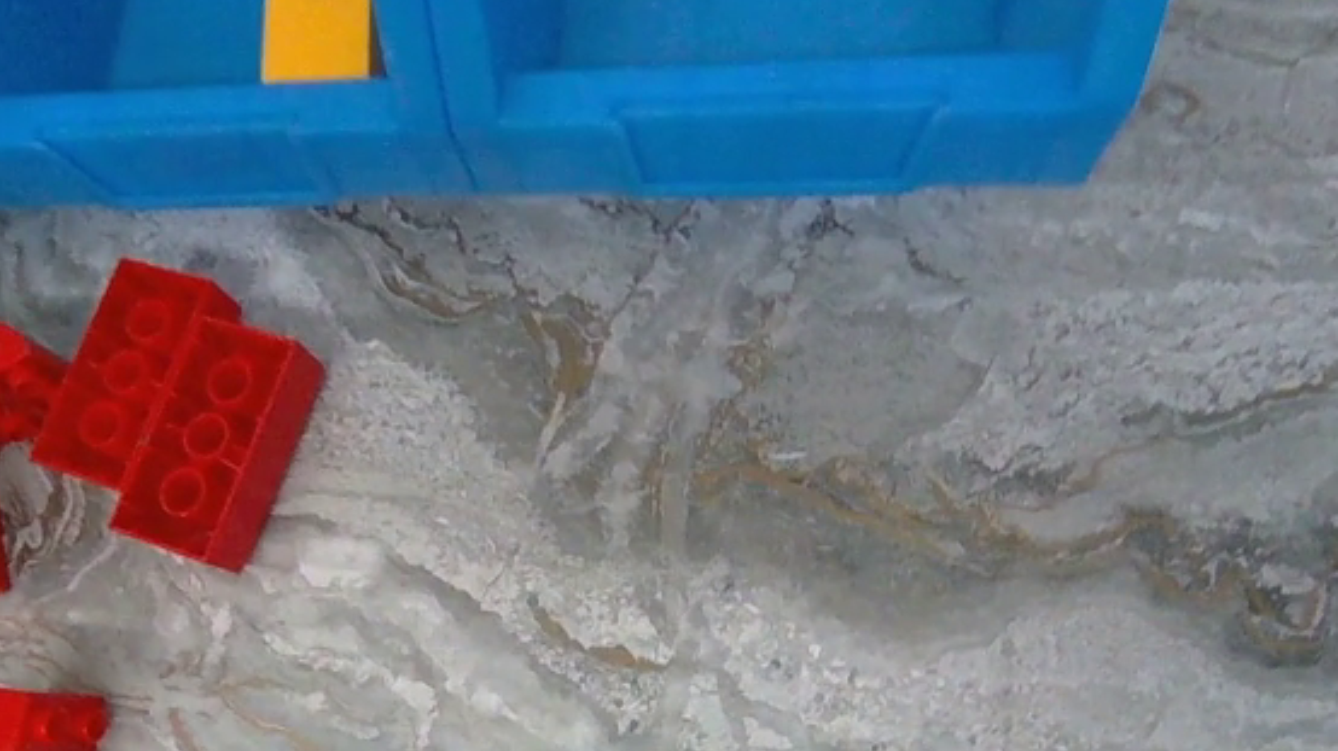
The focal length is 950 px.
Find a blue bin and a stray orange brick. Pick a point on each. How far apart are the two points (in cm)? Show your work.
Blue bin: pixel (675, 73), depth: about 21.8 cm
Stray orange brick: pixel (320, 32), depth: about 26.2 cm
Difference in the image plane: about 9.9 cm
Depth difference = 26.2 - 21.8 = 4.4 cm
Straight-line distance = sqrt(difference in the image plane^2 + depth difference^2) = sqrt(9.9^2 + 4.4^2) = 10.8 cm
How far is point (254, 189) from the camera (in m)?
0.262
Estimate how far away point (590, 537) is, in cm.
25.1
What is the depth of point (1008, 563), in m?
0.233
